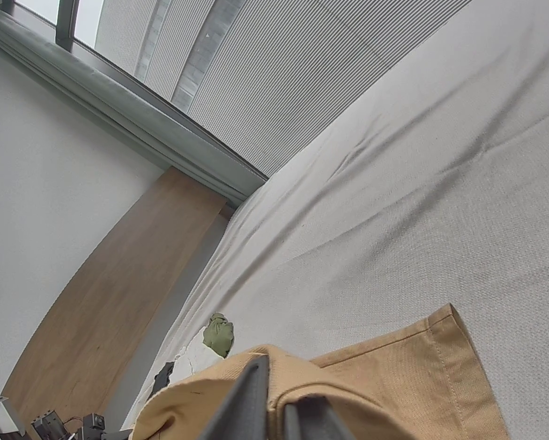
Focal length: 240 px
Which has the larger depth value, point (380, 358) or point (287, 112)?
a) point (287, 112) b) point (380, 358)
a) point (287, 112)
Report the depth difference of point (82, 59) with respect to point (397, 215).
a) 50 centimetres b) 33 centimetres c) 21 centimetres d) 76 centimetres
d) 76 centimetres
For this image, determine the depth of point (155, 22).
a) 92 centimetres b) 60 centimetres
a) 92 centimetres
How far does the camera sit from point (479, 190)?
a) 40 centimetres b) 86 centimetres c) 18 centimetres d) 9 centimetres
c) 18 centimetres
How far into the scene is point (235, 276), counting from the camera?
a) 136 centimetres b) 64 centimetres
b) 64 centimetres
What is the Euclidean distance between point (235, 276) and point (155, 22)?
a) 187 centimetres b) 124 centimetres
b) 124 centimetres
